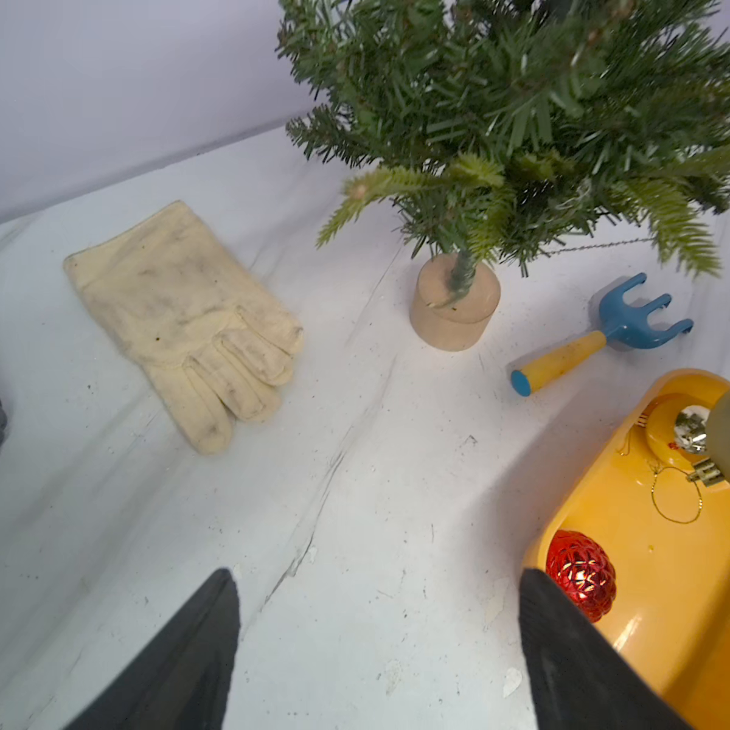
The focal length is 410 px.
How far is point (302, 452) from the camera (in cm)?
34.8
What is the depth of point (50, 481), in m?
0.32
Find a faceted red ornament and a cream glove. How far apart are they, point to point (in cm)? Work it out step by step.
Faceted red ornament: pixel (578, 566), depth ~ 27.8 cm
Cream glove: pixel (185, 310), depth ~ 39.0 cm
Offset across the image ~ 36.6 cm
Depth offset = 39.0 - 27.8 = 11.2 cm
Straight-line distance = sqrt(offset across the image**2 + depth offset**2) = sqrt(36.6**2 + 11.2**2) = 38.3 cm
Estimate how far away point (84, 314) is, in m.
0.39
